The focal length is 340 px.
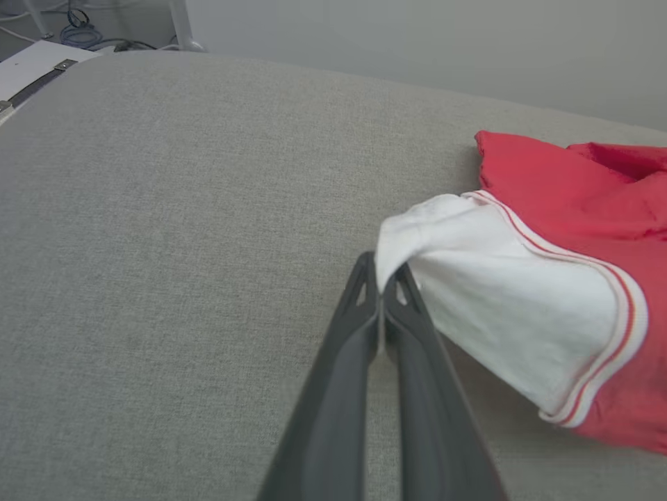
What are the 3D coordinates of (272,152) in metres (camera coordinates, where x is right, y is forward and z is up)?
(-0.053, 0.299, 0.086)

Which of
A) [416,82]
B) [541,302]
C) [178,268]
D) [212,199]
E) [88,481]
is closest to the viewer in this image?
[541,302]

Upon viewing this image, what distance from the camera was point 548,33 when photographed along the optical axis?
519 mm

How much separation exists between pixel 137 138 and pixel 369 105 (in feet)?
0.726

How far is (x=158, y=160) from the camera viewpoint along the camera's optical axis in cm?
28.8

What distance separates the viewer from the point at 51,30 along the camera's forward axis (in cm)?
106.5

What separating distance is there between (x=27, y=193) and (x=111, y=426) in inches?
7.65

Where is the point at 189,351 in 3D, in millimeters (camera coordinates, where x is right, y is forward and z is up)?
(-84, 209, -59)

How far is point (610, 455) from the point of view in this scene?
7.57 inches

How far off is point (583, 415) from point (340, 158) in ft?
0.809

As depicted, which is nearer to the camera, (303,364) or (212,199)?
(303,364)

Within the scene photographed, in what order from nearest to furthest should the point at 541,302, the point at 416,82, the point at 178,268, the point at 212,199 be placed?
the point at 541,302, the point at 178,268, the point at 212,199, the point at 416,82

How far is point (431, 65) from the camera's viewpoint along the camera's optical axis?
0.597 m

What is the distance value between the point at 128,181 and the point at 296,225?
137 mm

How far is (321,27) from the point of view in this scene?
0.576 metres

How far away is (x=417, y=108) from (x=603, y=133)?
0.815 ft

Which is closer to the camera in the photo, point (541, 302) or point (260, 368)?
point (541, 302)

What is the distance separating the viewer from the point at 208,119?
32.1 cm

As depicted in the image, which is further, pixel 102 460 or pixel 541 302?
pixel 102 460

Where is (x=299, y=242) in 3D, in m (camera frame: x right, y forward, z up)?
(-0.024, 0.250, 0.006)

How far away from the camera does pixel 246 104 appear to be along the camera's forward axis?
0.340 m

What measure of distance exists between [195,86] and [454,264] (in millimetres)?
349

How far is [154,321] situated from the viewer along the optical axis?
0.217m
